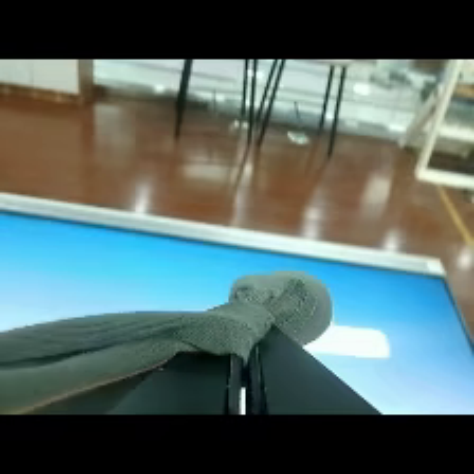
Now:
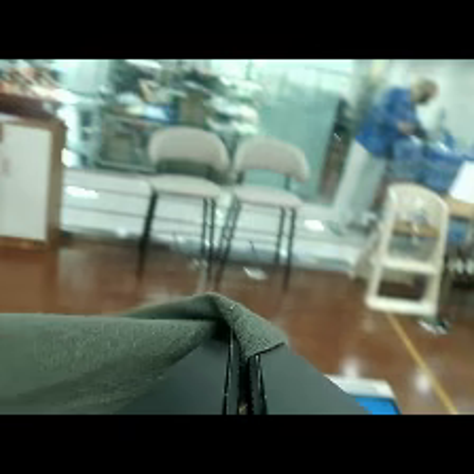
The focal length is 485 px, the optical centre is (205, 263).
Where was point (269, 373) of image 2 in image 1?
on the gripper
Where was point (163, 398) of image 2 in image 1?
on the gripper
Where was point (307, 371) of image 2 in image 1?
on the gripper
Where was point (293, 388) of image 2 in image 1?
on the gripper
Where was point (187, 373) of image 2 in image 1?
on the gripper
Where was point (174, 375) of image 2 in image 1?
on the gripper
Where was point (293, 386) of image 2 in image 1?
on the gripper
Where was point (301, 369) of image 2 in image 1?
on the gripper
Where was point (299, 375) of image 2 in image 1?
on the gripper
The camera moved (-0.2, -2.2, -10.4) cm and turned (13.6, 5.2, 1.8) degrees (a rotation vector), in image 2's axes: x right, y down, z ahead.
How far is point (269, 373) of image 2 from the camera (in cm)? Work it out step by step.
Match in image 1: it moves with the camera, so can't triangulate
Estimated depth ≈ 12.7 cm
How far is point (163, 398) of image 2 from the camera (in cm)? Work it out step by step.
Match in image 1: it moves with the camera, so can't triangulate
Estimated depth ≈ 10.6 cm
